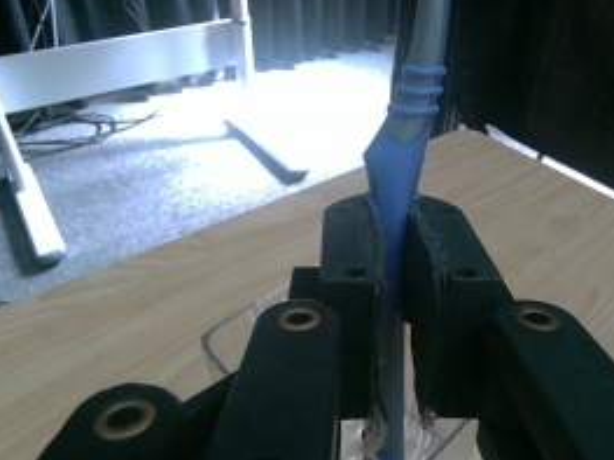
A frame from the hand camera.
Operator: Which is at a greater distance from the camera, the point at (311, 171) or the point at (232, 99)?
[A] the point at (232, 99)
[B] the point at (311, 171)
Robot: [A] the point at (232, 99)
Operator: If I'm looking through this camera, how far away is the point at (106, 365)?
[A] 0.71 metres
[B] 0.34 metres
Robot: [B] 0.34 metres
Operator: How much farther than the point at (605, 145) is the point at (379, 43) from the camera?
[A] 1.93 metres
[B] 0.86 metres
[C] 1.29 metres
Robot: [C] 1.29 metres
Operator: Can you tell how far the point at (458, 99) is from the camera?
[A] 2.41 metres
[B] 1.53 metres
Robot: [B] 1.53 metres
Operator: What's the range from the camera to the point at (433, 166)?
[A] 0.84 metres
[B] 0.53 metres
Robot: [B] 0.53 metres
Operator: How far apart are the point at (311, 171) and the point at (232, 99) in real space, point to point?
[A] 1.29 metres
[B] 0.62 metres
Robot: [B] 0.62 metres
